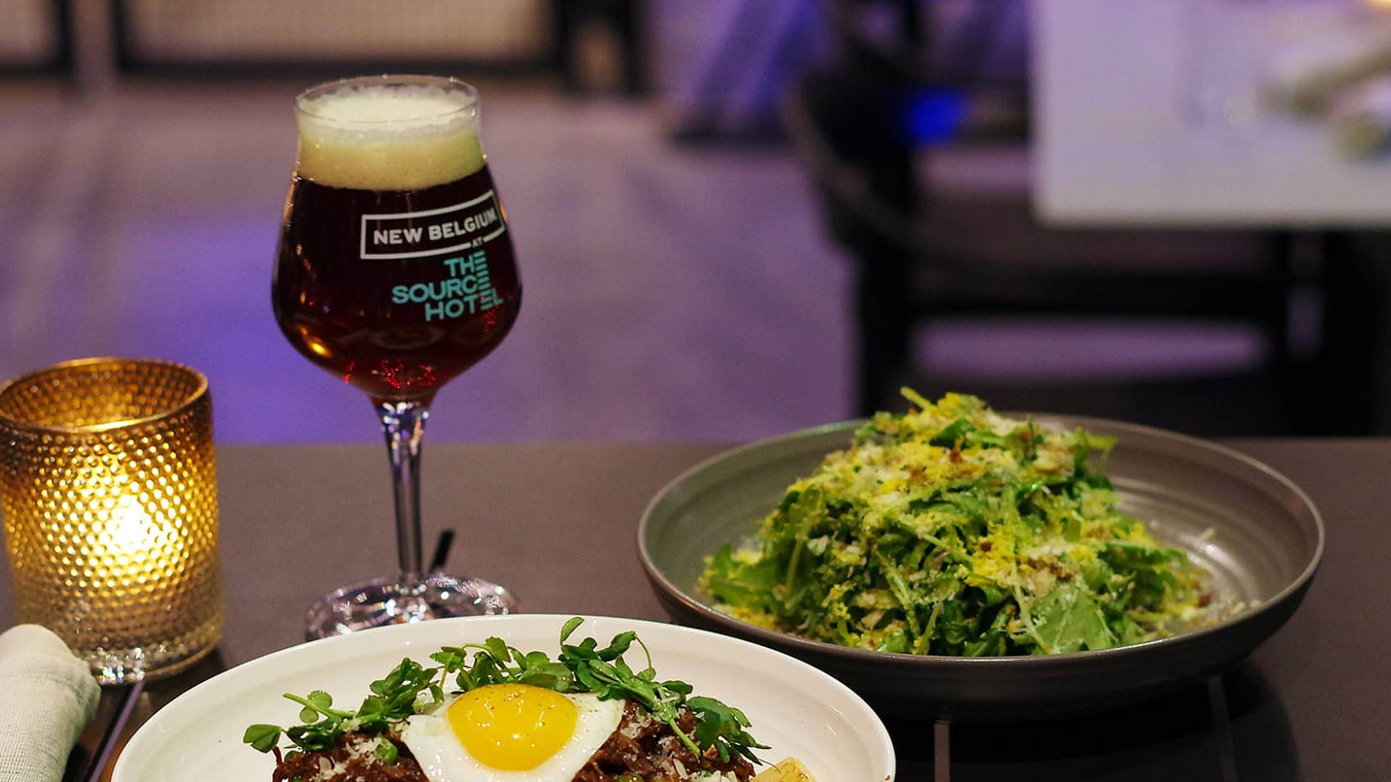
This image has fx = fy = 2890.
### At what distance from the camera does the gray salad bowl at pixel (1151, 492) appear? [cm]
111.7 centimeters

### Need depth of the tulip beer glass from the camera. [cm]
101.9 centimeters

### How far away from the viewer does the pea shoot garnish sit? [cm]
87.0 centimeters

### Judging from the image, how far is the gray salad bowl at pixel (1151, 492) from the pea shoot garnish at pixel (525, 673)? [cm]
35.1 centimeters

### Range to the spot at (1345, 707)? [cm]
98.8 centimeters

### Give me the depth of the spot at (952, 555). [cm]
97.6 centimeters

